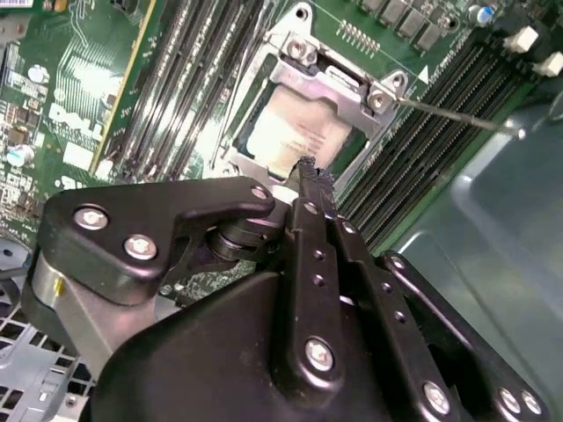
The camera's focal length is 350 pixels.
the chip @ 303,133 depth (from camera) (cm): 17.3
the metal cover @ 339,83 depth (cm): 16.1
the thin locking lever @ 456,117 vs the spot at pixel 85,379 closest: thin locking lever @ 456,117
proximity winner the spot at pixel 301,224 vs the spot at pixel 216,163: spot at pixel 301,224
